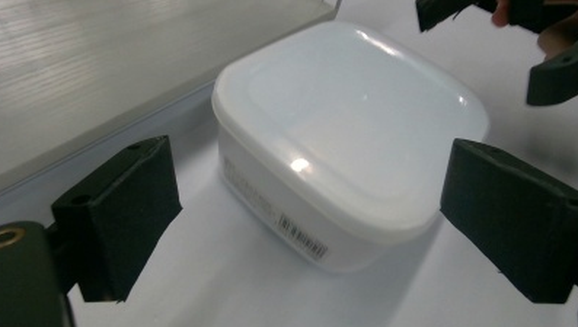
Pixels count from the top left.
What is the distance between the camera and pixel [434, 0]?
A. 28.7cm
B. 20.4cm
B
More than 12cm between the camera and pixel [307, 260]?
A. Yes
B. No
A
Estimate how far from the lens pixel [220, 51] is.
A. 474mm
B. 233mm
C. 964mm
B
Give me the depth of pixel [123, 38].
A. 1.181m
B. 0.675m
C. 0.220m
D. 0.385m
C
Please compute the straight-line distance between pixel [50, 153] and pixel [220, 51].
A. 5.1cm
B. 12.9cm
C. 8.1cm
B
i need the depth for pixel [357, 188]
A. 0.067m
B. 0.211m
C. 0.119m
C
